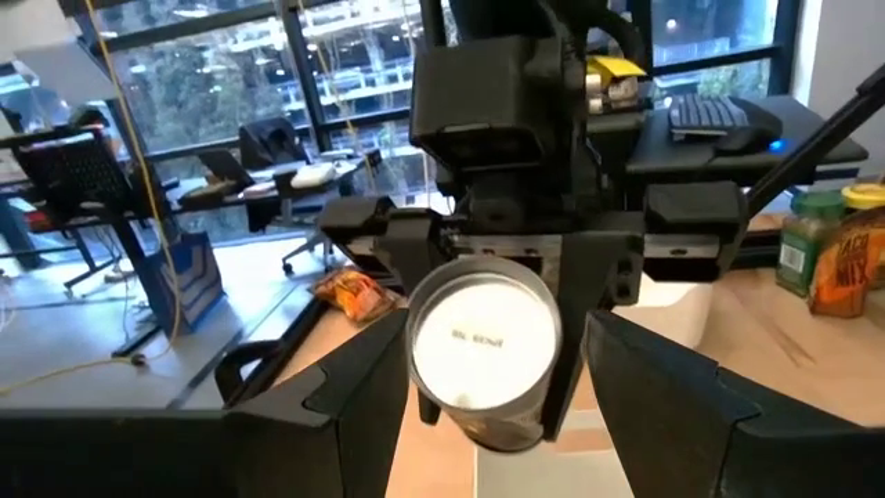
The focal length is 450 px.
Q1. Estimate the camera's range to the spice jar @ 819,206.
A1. 17.7 inches

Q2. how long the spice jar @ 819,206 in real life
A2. 4.4 inches

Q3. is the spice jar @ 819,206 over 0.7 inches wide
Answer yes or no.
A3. yes

